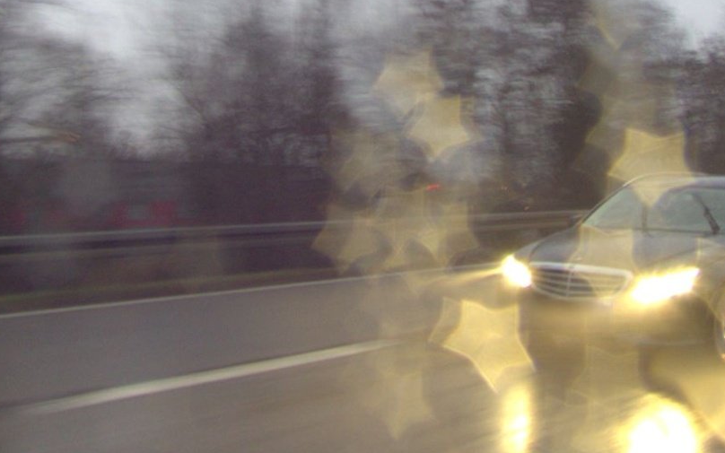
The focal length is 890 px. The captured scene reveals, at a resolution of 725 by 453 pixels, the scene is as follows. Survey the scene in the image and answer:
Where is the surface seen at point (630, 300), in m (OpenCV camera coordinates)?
(2.07, 0.55, 7.42)

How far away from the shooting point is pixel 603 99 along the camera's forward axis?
86.5 ft

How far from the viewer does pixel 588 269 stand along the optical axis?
7656 mm

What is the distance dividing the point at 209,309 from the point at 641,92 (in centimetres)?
2027

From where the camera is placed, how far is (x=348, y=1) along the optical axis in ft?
64.8

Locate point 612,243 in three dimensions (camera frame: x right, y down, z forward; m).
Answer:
(1.97, 0.12, 7.55)

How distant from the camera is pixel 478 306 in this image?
402 inches

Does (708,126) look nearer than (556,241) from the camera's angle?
No

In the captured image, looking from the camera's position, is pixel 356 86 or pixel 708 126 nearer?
pixel 356 86

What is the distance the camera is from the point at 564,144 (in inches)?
878

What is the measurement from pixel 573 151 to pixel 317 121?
8.20 metres

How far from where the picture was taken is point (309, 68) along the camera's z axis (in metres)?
18.3

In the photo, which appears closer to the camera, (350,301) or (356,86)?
(350,301)

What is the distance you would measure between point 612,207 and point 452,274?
3933 millimetres

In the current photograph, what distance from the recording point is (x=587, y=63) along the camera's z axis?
24.5 m

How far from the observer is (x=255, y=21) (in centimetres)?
1900

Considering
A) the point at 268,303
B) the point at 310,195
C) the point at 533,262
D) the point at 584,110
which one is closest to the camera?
the point at 533,262

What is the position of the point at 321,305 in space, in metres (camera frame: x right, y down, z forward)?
(-0.48, 0.83, 9.87)

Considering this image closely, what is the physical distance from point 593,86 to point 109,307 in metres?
17.9

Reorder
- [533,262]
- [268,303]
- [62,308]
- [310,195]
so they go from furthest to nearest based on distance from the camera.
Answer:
[310,195] > [268,303] > [62,308] > [533,262]

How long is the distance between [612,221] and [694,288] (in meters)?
0.77

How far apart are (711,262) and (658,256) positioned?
38 cm

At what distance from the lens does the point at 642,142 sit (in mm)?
30004
